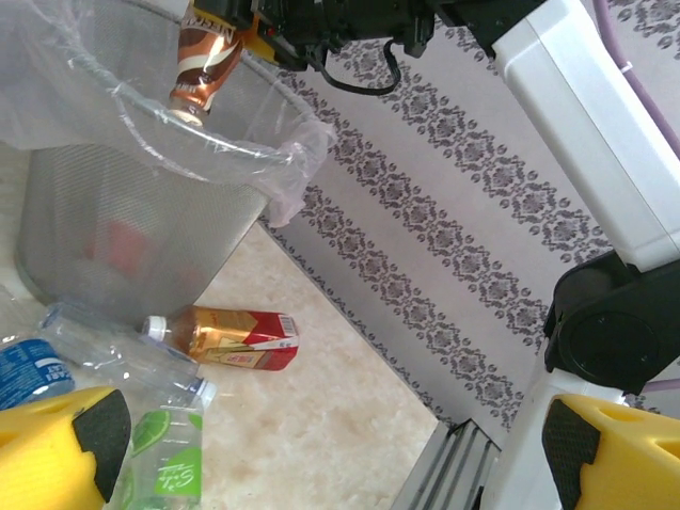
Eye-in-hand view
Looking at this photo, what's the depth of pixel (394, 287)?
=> About 76.6 centimetres.
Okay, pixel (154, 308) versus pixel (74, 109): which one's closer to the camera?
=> The closer one is pixel (74, 109).
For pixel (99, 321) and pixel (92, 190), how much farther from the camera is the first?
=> I'd say 8.8 centimetres.
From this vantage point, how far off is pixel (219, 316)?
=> I'd estimate 48.4 centimetres.
